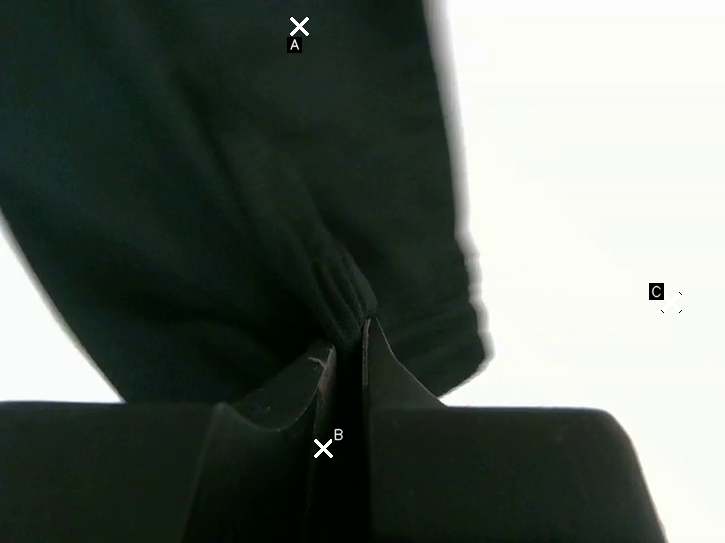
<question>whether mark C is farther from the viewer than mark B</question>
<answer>yep</answer>
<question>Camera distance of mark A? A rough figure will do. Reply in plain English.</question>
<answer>From the lens, mark A is about 166 millimeters away.</answer>
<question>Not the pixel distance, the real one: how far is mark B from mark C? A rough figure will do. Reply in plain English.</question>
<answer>The Euclidean distance from mark B to mark C measures 390 millimeters.</answer>
